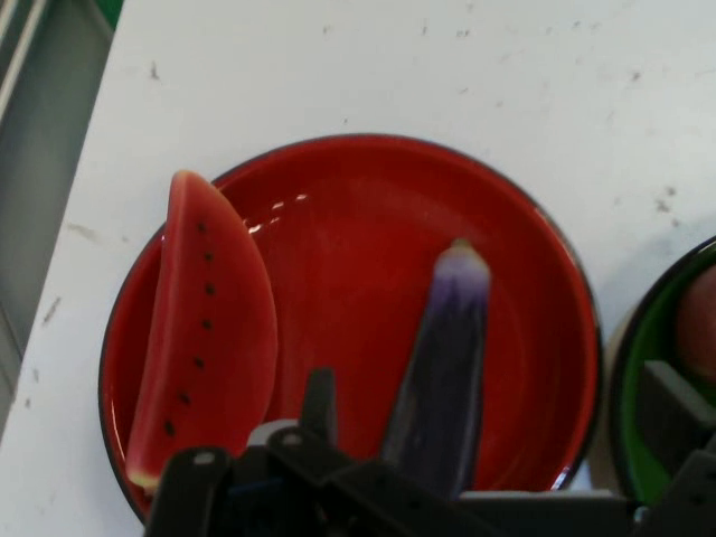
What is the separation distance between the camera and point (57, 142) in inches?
28.49

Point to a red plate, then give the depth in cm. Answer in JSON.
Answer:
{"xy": [368, 258], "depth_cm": 38.1}

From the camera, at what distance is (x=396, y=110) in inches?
16.88

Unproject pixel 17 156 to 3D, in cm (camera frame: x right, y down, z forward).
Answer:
(-32.6, -10.7, 65.4)

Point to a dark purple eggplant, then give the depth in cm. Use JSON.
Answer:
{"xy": [442, 380], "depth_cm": 28.6}

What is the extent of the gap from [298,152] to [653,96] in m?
0.210

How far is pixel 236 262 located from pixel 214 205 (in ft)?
0.101

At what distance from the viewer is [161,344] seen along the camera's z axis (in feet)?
0.956

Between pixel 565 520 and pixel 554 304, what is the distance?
0.235m

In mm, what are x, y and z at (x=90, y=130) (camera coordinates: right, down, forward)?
(-183, -94, 466)

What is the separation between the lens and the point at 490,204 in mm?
352

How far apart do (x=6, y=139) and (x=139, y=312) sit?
37.5cm

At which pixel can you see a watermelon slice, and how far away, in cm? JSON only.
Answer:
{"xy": [206, 326], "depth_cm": 31.3}

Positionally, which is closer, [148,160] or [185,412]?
[185,412]

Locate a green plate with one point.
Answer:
(633, 380)

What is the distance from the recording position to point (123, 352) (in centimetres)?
34.8

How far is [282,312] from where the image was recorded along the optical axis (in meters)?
0.376

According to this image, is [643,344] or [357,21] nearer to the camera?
[643,344]

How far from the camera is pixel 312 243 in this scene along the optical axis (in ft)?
1.284

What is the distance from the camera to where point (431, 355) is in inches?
11.67

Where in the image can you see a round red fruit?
[700,326]
